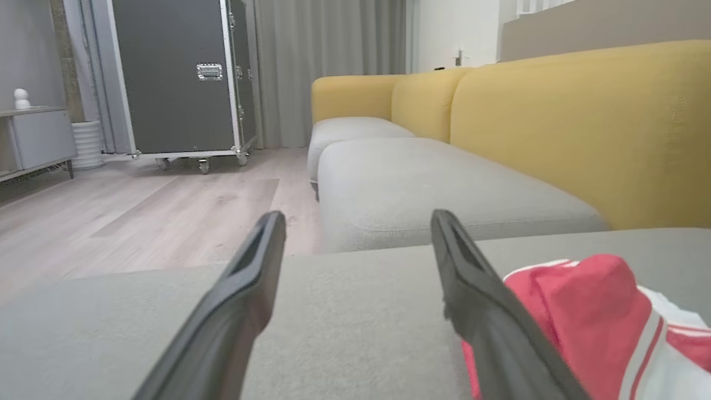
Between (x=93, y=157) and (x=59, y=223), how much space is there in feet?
4.559

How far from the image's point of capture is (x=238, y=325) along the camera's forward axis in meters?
0.072

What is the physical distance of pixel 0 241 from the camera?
1.513 meters

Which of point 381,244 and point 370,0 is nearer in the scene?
point 381,244

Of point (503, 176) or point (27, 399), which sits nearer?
point (27, 399)

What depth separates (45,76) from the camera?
2747 millimetres

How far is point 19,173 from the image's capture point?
210.7 cm

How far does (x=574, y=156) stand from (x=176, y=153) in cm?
243.1

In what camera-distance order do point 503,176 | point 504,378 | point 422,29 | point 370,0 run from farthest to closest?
point 370,0 → point 422,29 → point 503,176 → point 504,378

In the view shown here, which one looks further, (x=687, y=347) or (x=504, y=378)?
(x=687, y=347)

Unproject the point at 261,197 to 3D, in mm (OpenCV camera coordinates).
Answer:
(-513, -14, 2060)

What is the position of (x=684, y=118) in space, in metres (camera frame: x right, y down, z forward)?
(0.602, -0.149, 0.661)

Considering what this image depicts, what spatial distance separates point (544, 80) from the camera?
1.032 metres

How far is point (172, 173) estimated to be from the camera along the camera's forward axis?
104.34 inches

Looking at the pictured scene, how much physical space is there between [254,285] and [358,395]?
0.221 meters

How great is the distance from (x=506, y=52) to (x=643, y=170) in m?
1.304

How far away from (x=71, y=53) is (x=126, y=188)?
133.4 cm

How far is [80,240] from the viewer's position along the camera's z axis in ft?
4.974

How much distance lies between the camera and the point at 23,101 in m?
2.352

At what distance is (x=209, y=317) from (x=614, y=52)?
3.553 ft

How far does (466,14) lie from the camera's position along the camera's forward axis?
2.206 meters

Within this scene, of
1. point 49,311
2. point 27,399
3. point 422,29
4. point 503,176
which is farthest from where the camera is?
point 422,29

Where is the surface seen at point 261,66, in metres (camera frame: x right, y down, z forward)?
(-0.892, -1.268, 3.516)
